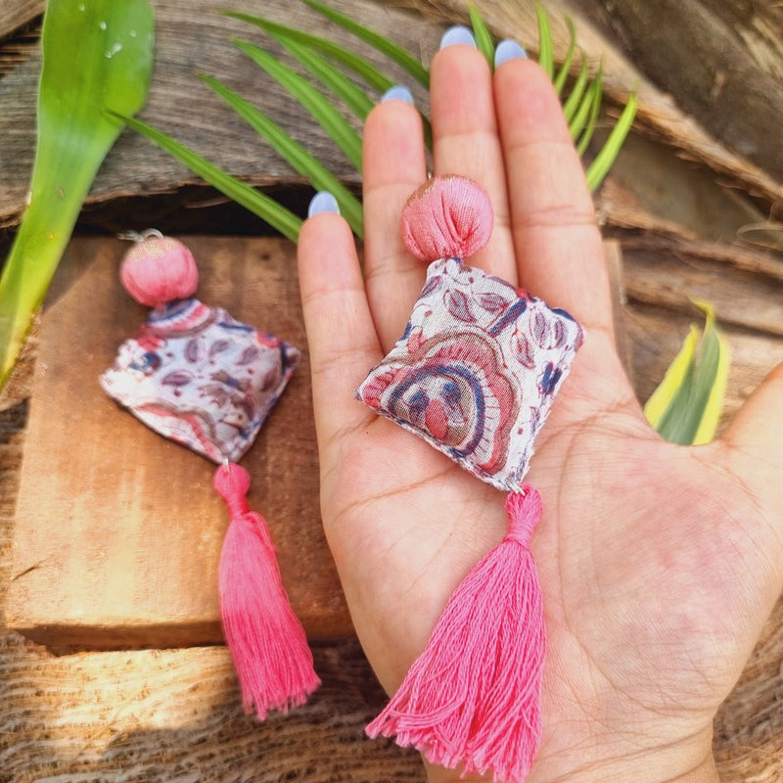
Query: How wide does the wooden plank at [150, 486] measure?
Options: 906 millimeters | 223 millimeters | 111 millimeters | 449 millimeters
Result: 111 millimeters
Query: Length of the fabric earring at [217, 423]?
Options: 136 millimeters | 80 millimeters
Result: 136 millimeters
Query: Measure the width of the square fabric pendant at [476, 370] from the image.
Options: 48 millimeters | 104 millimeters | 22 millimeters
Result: 48 millimeters
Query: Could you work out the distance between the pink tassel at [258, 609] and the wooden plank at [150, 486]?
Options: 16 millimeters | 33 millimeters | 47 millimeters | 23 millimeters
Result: 47 millimeters
